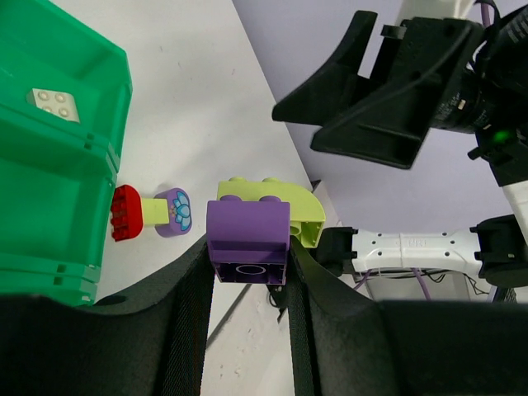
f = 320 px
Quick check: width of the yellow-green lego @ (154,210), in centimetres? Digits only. 3.4
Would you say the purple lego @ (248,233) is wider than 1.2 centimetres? Yes.
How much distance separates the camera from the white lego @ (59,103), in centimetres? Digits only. 33.4
